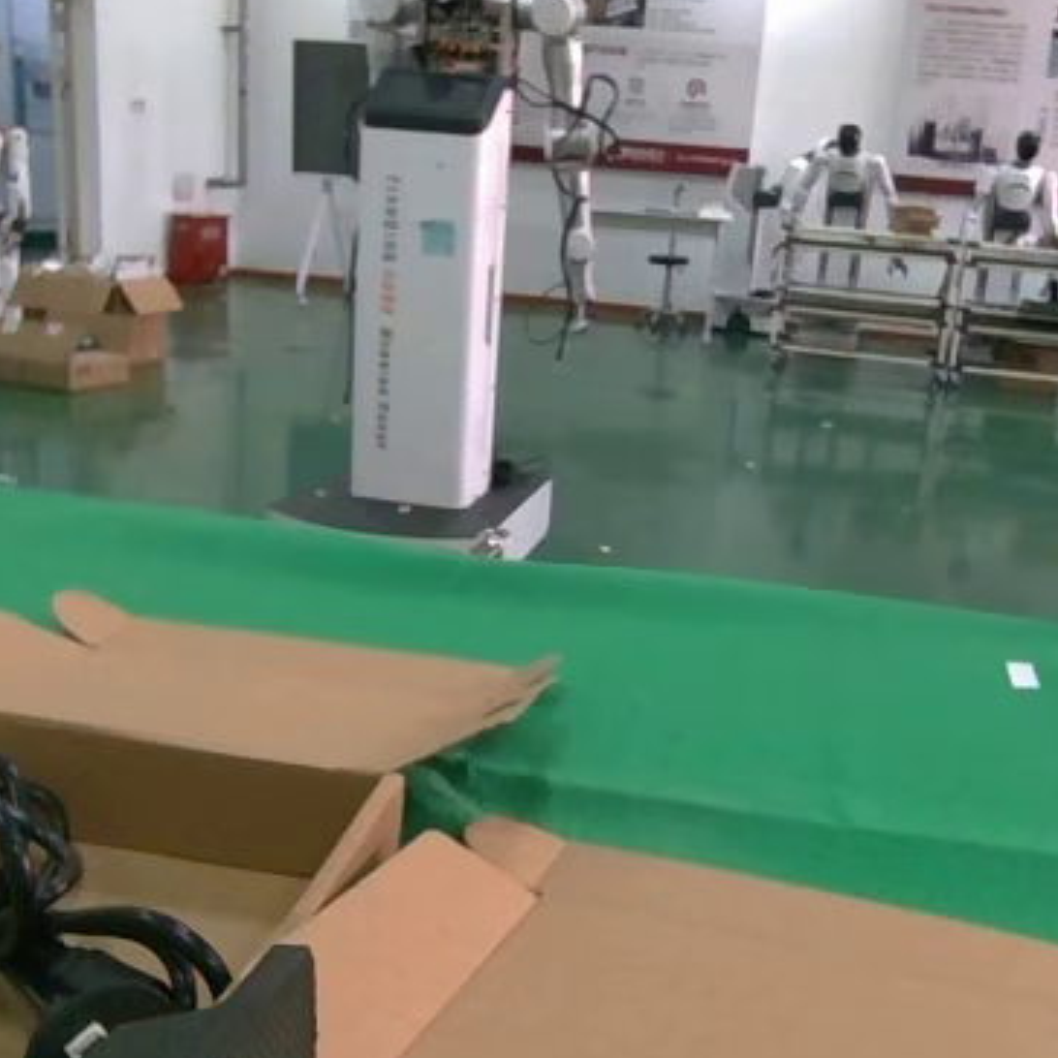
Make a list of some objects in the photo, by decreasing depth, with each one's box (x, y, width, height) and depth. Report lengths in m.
red box: [166, 212, 64, 73], 6.921 m
black stool: [642, 253, 47, 87], 6.749 m
metal workbench: [770, 224, 189, 160], 6.307 m
white humanoid robot: [782, 125, 116, 163], 6.209 m
brown cardboard box: [12, 270, 171, 96], 4.991 m

